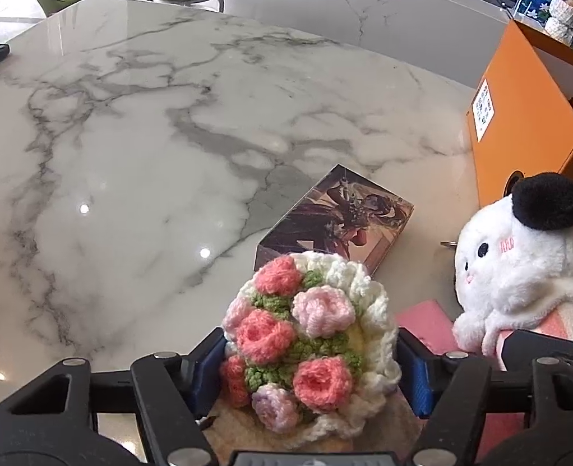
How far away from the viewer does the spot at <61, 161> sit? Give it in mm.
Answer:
approx. 264 mm
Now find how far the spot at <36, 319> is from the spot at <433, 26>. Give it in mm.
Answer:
approx. 1433 mm
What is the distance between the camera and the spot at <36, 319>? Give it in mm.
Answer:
approx. 187 mm
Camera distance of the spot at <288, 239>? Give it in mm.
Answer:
approx. 215 mm
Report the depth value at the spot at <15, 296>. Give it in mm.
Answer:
approx. 193 mm
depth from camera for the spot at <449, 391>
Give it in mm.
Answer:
approx. 80 mm
